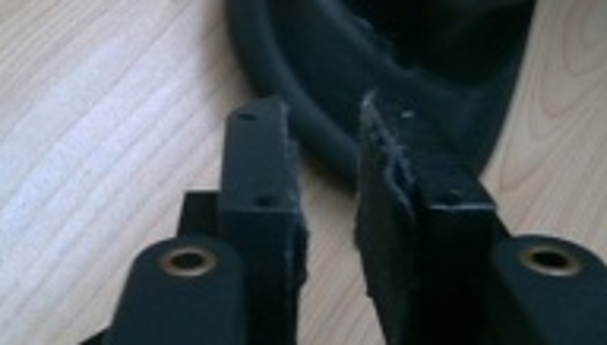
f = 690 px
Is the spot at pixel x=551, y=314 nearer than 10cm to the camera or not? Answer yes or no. yes
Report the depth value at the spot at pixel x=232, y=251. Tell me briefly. The spot at pixel x=232, y=251 has a depth from the camera of 7.5cm.
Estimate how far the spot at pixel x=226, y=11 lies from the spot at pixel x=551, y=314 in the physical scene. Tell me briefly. As the crow flies, the spot at pixel x=551, y=314 to the spot at pixel x=226, y=11 is 18.3cm.
